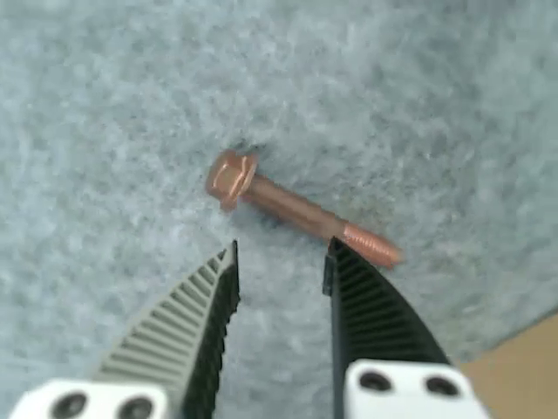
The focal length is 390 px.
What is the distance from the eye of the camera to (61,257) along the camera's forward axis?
0.157 m

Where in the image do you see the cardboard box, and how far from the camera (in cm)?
(523, 361), 15.4 cm

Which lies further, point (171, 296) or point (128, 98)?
point (128, 98)

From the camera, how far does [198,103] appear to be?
0.141 meters

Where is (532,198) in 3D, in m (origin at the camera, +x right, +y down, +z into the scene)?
(0.098, -0.005, 0.153)

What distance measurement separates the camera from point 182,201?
151 mm

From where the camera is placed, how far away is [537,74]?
140mm

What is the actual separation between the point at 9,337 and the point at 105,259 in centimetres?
5.8

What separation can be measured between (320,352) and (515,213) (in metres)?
0.097

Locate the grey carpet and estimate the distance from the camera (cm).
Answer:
(418,78), 13.9 cm

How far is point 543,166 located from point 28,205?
0.646ft

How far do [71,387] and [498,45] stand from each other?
0.159 meters

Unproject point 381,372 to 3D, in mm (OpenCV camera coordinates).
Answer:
(20, 32, 79)

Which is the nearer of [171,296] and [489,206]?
[171,296]

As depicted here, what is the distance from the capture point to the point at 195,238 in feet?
0.508

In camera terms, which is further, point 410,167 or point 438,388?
point 410,167

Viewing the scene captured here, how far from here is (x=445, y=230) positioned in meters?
0.156

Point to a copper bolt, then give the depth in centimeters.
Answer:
(296, 209), 14.3 centimeters

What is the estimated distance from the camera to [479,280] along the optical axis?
0.532 ft

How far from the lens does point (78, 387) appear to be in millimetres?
72
